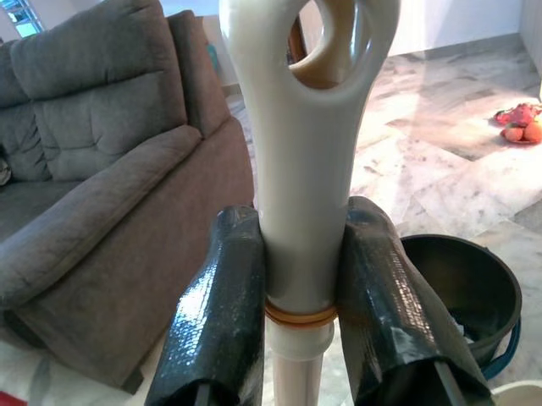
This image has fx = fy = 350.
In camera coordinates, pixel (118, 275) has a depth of 34in.
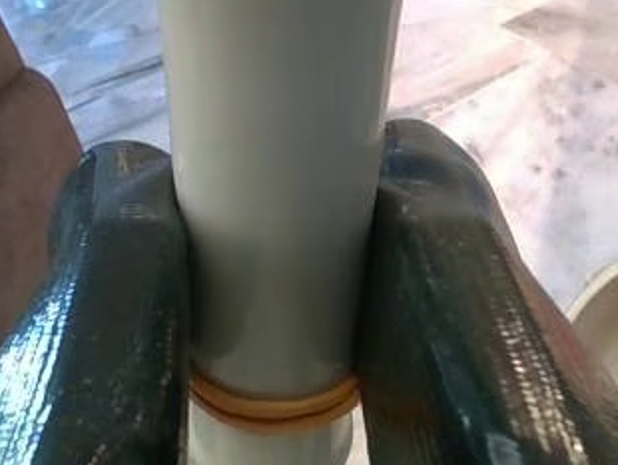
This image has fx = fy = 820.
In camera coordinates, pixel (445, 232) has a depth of 3in.
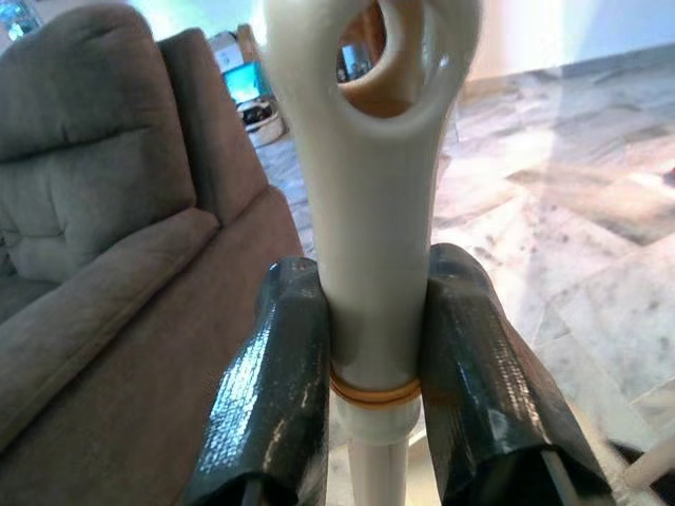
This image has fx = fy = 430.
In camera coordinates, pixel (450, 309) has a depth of 3in.
